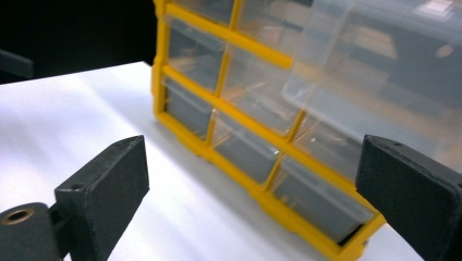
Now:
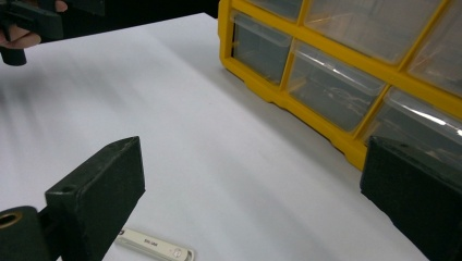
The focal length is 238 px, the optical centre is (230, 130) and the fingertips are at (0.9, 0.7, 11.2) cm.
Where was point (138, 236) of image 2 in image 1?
out of view
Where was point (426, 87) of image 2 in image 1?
[305, 157]
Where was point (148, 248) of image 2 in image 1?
out of view
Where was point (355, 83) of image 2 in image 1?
[259, 149]
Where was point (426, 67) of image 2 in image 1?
[304, 142]
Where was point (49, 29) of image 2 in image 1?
out of view
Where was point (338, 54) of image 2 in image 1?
[246, 125]
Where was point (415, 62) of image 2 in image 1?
[297, 137]
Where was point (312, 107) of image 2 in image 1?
[232, 162]
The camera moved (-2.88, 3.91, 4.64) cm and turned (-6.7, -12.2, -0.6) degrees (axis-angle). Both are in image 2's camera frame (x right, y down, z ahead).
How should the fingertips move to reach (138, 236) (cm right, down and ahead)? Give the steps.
Match in image 1: out of view, so can't triangulate
Depth ≈ 20.7 cm
Right of the camera ≈ -8.0 cm
Down from the camera ≈ 9.4 cm
From the fingertips = (right, down, depth) - fingertips = (-8.0, 9.4, 20.7) - (0.9, 0.7, 11.2) = (-8.9, 8.7, 9.5) cm
Is that point where the fingertips would close? no
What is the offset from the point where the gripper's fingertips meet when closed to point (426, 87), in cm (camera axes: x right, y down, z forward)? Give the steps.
Match in image 1: (305, 157)
Lens distortion: small
With the camera's turn undone = (305, 157) rotated by (6.7, 12.2, 0.6) degrees = (365, 131)
Parallax in x = 365 - 426 = -61 px
Pixels from centre = 365 - 230 = 135 px
Depth = (focal length × move right - pixels from centre × move ahead) / parallax = (238 × (-2.88) - 135 × 4.64) / (-61) = (-685.44 - 626.4) / (-61) = -1311.84 / (-61) = 21.5 cm
Right of the camera ≈ 18.0 cm
Down from the camera ≈ -3.9 cm
From the fingertips = (right, down, depth) - fingertips = (18.0, -3.9, 21.5) - (0.9, 0.7, 11.2) = (17.1, -4.6, 10.3) cm
Is that point where the fingertips would close? no
